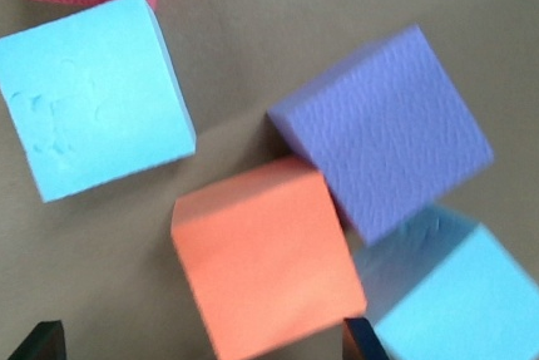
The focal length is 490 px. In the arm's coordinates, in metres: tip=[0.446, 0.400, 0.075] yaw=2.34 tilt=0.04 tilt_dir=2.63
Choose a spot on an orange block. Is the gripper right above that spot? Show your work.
Orange block: pixel (265, 260)
Spot straight below the gripper: (205, 300)
Gap right in the picture ≈ 0.023 m
Gap up in the picture ≈ 0.015 m
Picture right, in the arm's axes = (cos(yaw), sin(yaw)) = (cos(2.34), sin(2.34)) = (-0.696, 0.718)
Picture up, in the arm's axes = (-sin(yaw), cos(yaw)) = (-0.718, -0.696)
Move = gap right * picture right + gap up * picture up = 0.023 * (-0.696, 0.718) + 0.015 * (-0.718, -0.696) = (-0.027, 0.006) m
Target = tip + move = (0.446, 0.400) + (-0.027, 0.006) = (0.419, 0.406) m
Distance to move = sqrt((-0.027)^2 + 0.006^2) = 0.028 m
Lined up (within 0.02 m)? 0.028 >= 0.02, so no
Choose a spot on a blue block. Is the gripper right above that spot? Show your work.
Blue block: pixel (465, 306)
Spot straight below the gripper: (205, 300)
Gap right in the picture ≈ 0.105 m
Gap up in the picture ≈ -0.007 m
Picture right, in the arm's axes = (cos(yaw), sin(yaw)) = (cos(2.34), sin(2.34)) = (-0.696, 0.718)
Picture up, in the arm's axes = (-sin(yaw), cos(yaw)) = (-0.718, -0.696)
Move = gap right * picture right + gap up * picture up = 0.105 * (-0.696, 0.718) + (-0.007) * (-0.718, -0.696) = (-0.068, 0.080) m
Target = tip + move = (0.446, 0.400) + (-0.068, 0.080) = (0.378, 0.480) m
Distance to move = sqrt((-0.068)^2 + 0.080^2) = 0.105 m
Lined up (within 0.02 m)? 0.105 >= 0.02, so no
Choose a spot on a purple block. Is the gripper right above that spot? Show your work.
Purple block: pixel (381, 131)
Spot straight below the gripper: (205, 300)
Gap right in the picture ≈ 0.068 m
Gap up in the picture ≈ 0.065 m
Picture right, in the arm's axes = (cos(yaw), sin(yaw)) = (cos(2.34), sin(2.34)) = (-0.696, 0.718)
Picture up, in the arm's axes = (-sin(yaw), cos(yaw)) = (-0.718, -0.696)
Move = gap right * picture right + gap up * picture up = 0.068 * (-0.696, 0.718) + 0.065 * (-0.718, -0.696) = (-0.094, 0.004) m
Target = tip + move = (0.446, 0.400) + (-0.094, 0.004) = (0.352, 0.404) m
Distance to move = sqrt((-0.094)^2 + 0.004^2) = 0.094 m
Lined up (within 0.02 m)? 0.094 >= 0.02, so no
